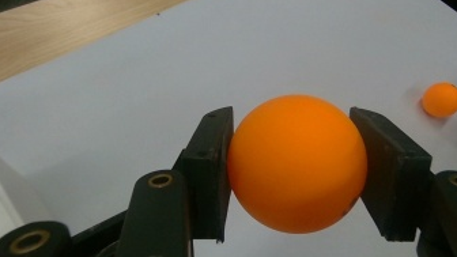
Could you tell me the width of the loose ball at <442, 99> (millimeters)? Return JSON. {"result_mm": 43}
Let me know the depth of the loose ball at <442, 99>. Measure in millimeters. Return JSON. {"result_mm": 327}
